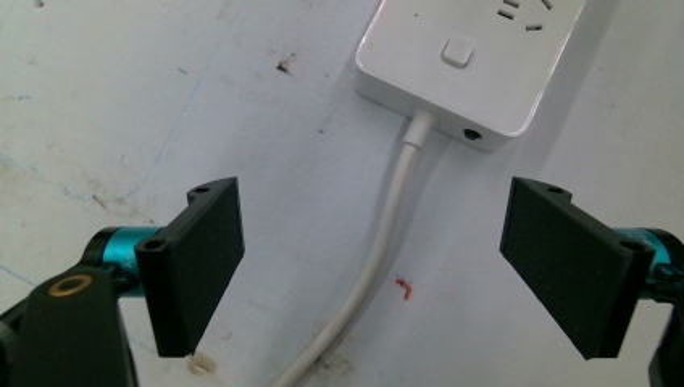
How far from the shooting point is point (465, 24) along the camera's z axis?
162 mm

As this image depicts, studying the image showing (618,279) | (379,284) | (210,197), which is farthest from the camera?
(379,284)

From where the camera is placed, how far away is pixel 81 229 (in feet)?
0.630

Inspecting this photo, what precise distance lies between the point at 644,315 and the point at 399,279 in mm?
122

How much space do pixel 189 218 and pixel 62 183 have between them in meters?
0.168

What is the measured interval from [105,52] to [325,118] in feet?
0.446

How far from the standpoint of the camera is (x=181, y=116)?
0.642 ft

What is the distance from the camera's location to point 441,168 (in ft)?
0.605

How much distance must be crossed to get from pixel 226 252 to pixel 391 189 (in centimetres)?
9.8

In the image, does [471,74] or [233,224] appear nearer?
[233,224]

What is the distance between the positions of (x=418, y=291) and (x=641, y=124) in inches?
5.73

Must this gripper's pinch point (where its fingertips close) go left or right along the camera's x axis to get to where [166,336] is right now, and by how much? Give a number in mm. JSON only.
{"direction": "left", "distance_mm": 47}

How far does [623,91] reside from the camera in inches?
7.24

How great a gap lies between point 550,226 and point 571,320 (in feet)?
0.073

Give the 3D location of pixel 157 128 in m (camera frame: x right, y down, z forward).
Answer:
(-0.104, -0.037, 0.196)

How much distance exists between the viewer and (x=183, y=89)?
198 mm

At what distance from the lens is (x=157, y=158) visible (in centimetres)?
19.4

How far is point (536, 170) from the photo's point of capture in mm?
182

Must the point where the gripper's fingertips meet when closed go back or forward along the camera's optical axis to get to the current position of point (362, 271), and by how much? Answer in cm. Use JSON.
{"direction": "forward", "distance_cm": 6.4}

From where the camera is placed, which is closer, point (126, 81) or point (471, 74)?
point (471, 74)

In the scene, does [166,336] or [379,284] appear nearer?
[166,336]

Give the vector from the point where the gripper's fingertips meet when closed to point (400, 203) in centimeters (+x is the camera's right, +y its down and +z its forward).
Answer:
(2.0, -0.2, 6.3)

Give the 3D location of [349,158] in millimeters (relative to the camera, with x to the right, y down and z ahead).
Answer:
(4, -19, 188)

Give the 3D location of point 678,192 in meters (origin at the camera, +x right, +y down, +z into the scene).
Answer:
(0.171, -0.001, 0.177)

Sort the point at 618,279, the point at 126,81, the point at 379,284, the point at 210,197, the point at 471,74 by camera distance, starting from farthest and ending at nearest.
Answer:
the point at 126,81
the point at 379,284
the point at 471,74
the point at 210,197
the point at 618,279

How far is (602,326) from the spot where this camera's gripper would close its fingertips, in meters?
0.064

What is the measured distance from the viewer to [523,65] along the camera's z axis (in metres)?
0.159
